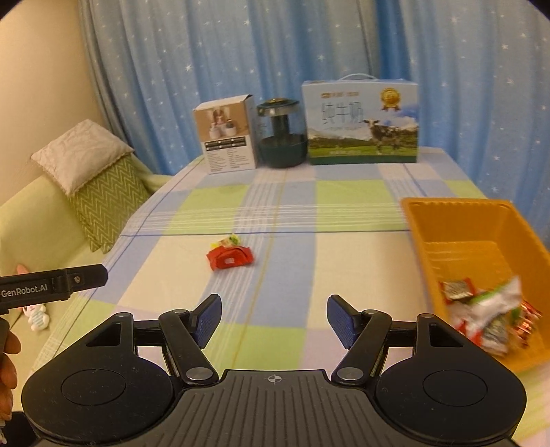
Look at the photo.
### Estimate how far from the lens the spot at <468, 285> is. Roughly is fine. Reply in plain English.
24 centimetres, roughly.

### Estimate how far from the lens the spot at <251, 115> is. Roughly is fine. Reply in plain English.
59 centimetres, roughly.

### Estimate how far from the lens the spot at <188, 325> is. Roughly is fine. Reply in plain English.
9 centimetres, roughly.

### Estimate how far from the lens the spot at <210, 375> is. Roughly is fine. Reply in plain English.
6 centimetres, roughly.

### Estimate how far from the lens the spot at <74, 307> is. Roughly is fine. Reply in plain English.
35 centimetres, roughly.

### Estimate how far from the lens the spot at <197, 30> is. Roughly is fine. Reply in plain English.
74 centimetres, roughly.

### I'd like the distance from the camera to the spot at <146, 188>. Roughly is fine. Reply in plain English.
Roughly 128 centimetres from the viewpoint.

